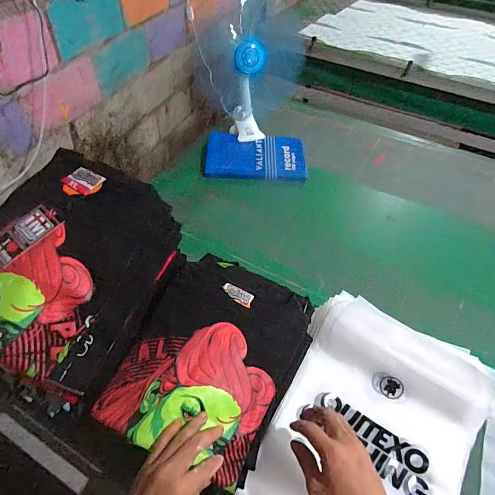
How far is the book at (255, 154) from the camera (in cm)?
103.5
